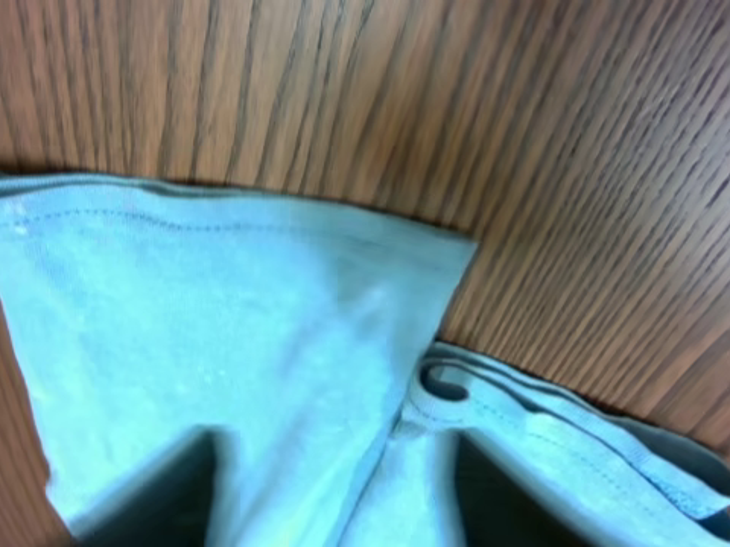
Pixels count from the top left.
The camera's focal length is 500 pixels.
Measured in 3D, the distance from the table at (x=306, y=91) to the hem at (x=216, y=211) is 4 cm.
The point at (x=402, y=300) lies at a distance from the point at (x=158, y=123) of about 8 cm.
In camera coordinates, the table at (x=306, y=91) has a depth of 12 cm.
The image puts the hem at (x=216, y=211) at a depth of 14 cm.
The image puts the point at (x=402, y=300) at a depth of 14 cm.
